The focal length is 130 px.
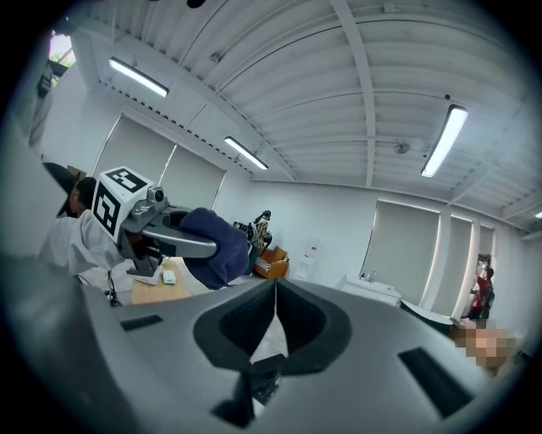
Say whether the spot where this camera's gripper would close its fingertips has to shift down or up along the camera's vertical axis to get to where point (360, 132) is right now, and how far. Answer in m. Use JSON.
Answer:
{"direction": "up", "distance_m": 1.233}

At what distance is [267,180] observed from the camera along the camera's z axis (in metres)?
4.130

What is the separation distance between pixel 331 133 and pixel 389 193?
1900 millimetres

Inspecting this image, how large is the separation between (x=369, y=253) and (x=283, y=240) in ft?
6.770

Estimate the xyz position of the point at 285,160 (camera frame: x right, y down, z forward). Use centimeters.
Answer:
(22.6, -136.3, 292.6)

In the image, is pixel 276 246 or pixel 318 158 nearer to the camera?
pixel 318 158

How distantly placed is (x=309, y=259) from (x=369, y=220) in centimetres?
153.9

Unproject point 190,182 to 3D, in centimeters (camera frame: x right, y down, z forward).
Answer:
(-254.1, -101.8, 328.8)

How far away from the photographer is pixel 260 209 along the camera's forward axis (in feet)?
13.310

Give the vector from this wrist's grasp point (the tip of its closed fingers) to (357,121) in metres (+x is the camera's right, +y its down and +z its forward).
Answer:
(1.052, -1.283, 1.146)

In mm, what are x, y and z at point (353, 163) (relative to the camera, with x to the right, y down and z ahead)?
(1468, -1030, 2119)

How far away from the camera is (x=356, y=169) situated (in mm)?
2285

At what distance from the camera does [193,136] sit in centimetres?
271.1

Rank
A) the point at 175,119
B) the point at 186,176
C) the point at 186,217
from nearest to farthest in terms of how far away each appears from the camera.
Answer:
the point at 186,217, the point at 175,119, the point at 186,176

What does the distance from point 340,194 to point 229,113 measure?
2.794 meters

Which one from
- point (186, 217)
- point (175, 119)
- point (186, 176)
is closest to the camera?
point (186, 217)

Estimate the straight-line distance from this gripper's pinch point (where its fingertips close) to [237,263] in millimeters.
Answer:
93

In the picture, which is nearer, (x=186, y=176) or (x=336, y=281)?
(x=336, y=281)

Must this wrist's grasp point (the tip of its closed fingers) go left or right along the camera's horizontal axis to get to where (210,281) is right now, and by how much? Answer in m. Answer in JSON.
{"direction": "left", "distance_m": 0.088}

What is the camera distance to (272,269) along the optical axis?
270.8 centimetres

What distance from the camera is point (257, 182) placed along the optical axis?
4.514m

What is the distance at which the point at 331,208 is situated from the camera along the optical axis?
9.468ft

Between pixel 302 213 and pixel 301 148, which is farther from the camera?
pixel 302 213

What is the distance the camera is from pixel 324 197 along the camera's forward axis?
9.961 ft

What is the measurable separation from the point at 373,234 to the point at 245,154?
3.141 metres

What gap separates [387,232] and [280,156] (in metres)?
2.862

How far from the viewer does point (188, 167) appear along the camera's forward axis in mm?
3148
